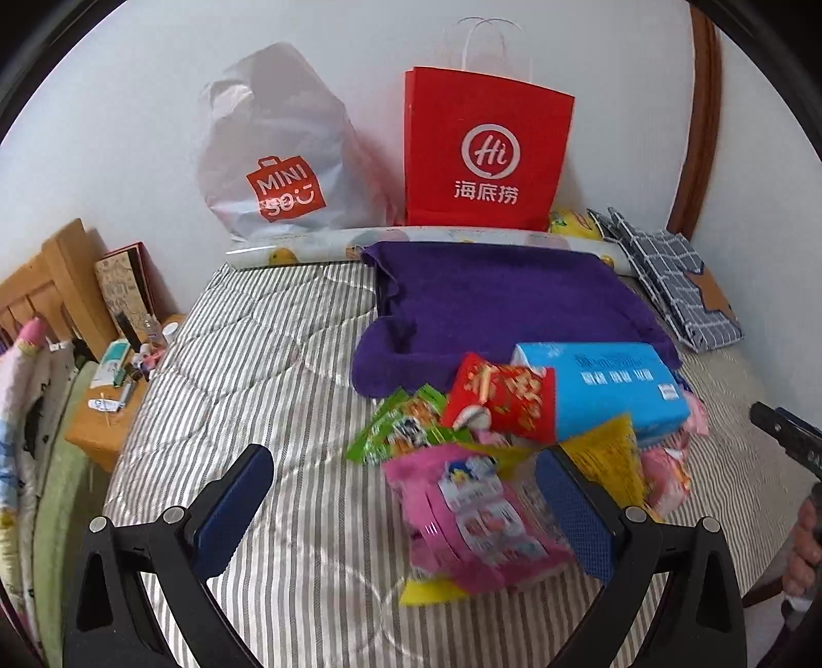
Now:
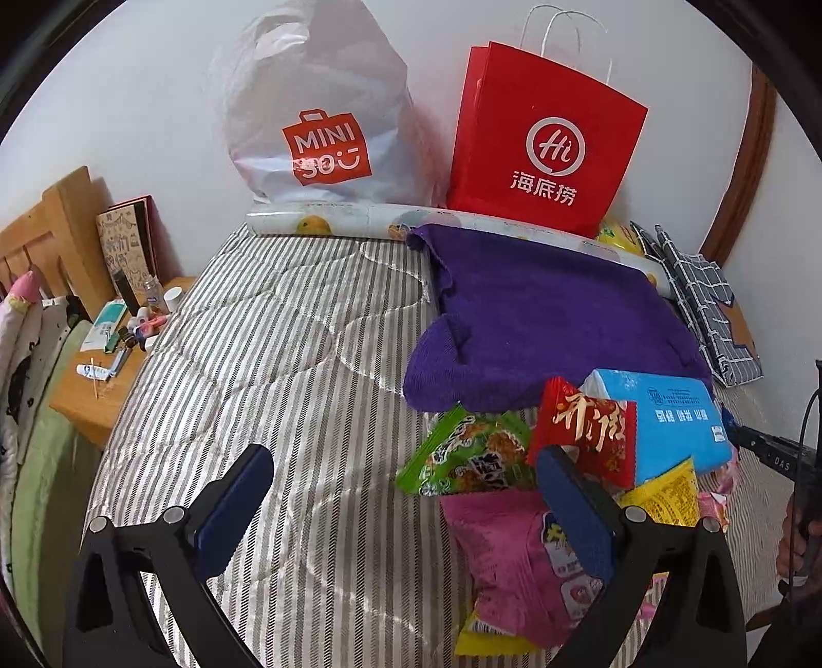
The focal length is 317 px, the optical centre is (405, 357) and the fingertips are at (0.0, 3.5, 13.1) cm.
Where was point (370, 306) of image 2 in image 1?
[330, 318]
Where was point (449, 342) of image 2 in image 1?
[387, 337]
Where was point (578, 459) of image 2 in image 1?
[490, 419]
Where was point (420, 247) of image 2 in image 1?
[372, 263]
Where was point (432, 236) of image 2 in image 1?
[381, 252]
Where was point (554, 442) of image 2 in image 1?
[465, 407]
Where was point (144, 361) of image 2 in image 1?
[149, 382]
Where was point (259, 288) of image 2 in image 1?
[239, 314]
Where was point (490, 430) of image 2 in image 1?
[410, 401]
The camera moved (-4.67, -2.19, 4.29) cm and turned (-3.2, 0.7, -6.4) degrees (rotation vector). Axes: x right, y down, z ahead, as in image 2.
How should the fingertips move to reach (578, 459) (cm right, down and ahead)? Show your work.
Match in image 1: (490, 419)
Lens distortion: too large to triangulate
Depth by eye ≈ 14.2 cm
Right of the camera ≈ 9.1 cm
Down from the camera ≈ 5.3 cm
Offset = (right, down, depth) - fingertips = (9.1, 5.3, 14.2) - (0.0, 3.5, 13.1) = (9.1, 1.8, 1.1) cm
Is that point where the fingertips would close? no
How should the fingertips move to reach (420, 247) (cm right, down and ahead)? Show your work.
Match in image 1: (372, 263)
Lens distortion: small
With the camera's turn undone = (372, 263) rotated by (3.2, -0.7, 6.4) degrees = (379, 240)
Shift in x = 379 - 420 = -41 px
Pixels from centre = 379 - 405 = -26 px
Depth = (focal length · move right - pixels from centre · move ahead) / shift = (317 · (-4.67) - (-26) · 4.29) / (-41) = (-1480.39 - (-111.54)) / (-41) = -1368.85 / (-41) = 33.4 cm
Right of the camera ≈ 1.6 cm
Down from the camera ≈ -12.1 cm
Offset = (right, down, depth) - fingertips = (1.6, -12.1, 33.4) - (0.0, 3.5, 13.1) = (1.6, -15.6, 20.3) cm
Is that point where the fingertips would close? no
